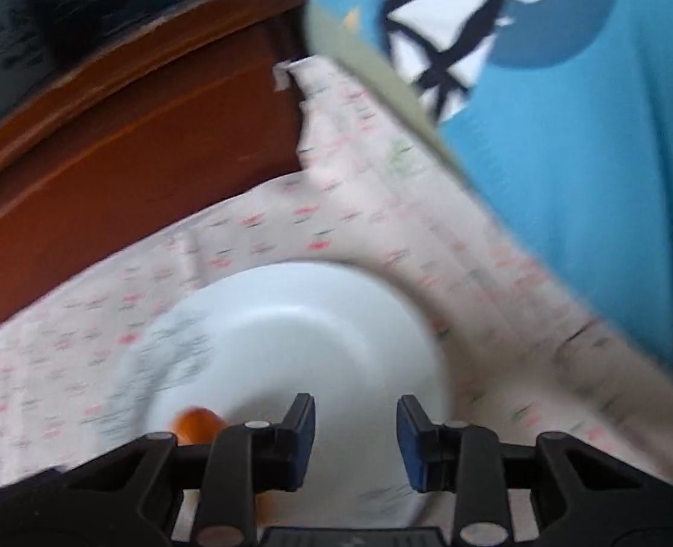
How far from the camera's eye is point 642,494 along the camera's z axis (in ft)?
0.179

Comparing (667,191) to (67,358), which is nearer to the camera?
(667,191)

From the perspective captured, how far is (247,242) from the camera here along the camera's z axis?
337 mm

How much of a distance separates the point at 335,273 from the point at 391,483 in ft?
0.417

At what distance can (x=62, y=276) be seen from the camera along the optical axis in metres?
0.365

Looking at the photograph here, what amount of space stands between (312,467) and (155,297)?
0.194m

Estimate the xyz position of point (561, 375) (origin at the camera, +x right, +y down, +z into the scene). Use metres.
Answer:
(0.084, 0.037, 0.148)

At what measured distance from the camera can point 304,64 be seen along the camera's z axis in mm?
284

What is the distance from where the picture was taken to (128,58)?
0.264 meters

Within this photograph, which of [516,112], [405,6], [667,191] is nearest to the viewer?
[667,191]

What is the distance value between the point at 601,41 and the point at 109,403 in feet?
0.967

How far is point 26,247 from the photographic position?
1.092 ft

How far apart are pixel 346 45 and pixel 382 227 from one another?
0.119m

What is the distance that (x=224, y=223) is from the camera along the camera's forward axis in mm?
359

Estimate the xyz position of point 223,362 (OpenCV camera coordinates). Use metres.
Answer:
(-0.068, 0.053, 0.259)

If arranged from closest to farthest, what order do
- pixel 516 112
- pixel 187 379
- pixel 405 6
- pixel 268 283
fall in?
1. pixel 516 112
2. pixel 405 6
3. pixel 187 379
4. pixel 268 283

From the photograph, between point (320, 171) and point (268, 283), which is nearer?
point (268, 283)

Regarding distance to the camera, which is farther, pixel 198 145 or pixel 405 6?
pixel 198 145

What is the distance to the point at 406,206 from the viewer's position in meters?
0.240

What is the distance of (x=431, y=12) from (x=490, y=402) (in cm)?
16.9

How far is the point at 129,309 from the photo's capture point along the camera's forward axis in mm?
327

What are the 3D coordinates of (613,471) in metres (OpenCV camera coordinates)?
(0.051, 0.036, 0.066)

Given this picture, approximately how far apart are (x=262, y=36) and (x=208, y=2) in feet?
0.178
